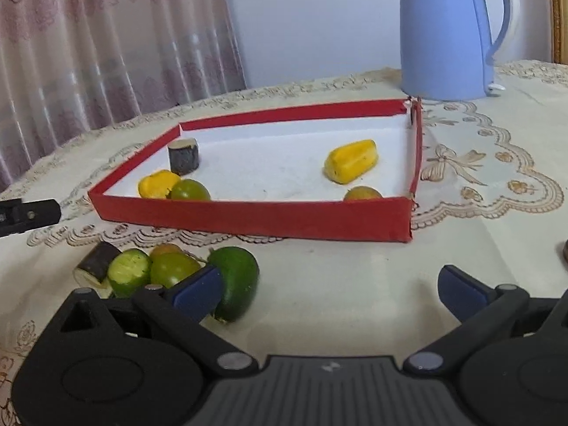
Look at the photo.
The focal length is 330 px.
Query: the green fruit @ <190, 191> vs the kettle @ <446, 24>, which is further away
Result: Probably the kettle.
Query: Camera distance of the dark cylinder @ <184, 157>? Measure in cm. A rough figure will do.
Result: Estimated at 33 cm.
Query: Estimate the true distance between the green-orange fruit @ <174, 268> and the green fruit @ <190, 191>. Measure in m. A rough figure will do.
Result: They're about 0.09 m apart.
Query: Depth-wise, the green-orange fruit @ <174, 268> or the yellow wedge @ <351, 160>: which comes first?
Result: The green-orange fruit sits closer.
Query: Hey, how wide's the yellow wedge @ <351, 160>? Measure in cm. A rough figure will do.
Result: Around 3 cm across.
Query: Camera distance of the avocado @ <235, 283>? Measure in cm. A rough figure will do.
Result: Roughly 16 cm.
